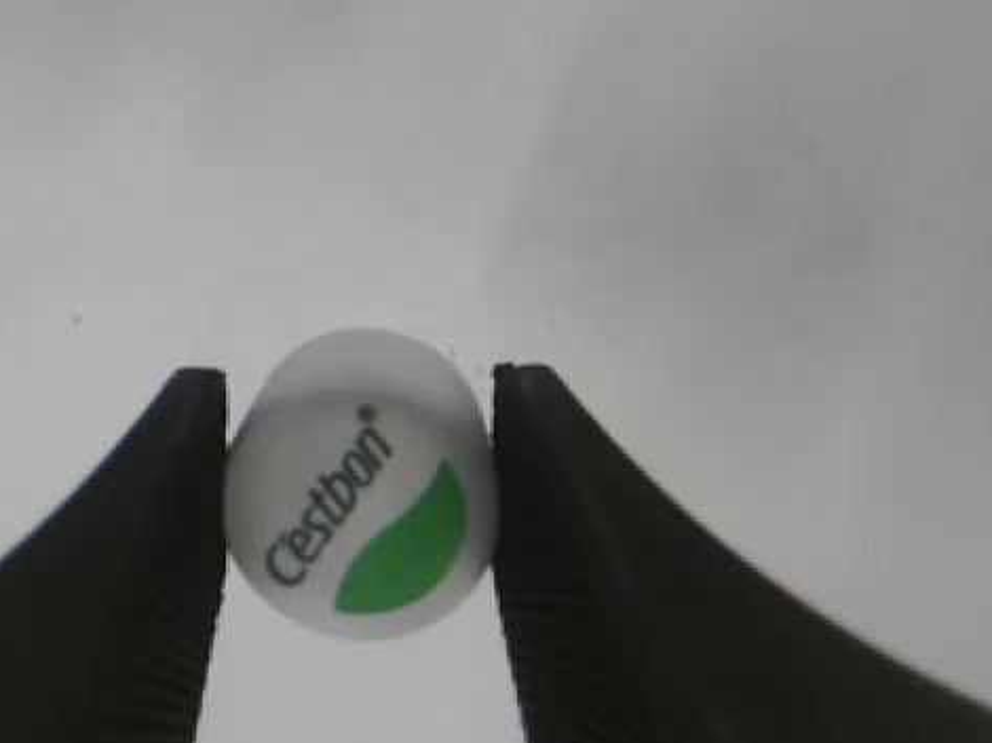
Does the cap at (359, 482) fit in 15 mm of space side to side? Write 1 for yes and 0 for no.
0
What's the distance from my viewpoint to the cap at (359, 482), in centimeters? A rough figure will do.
11
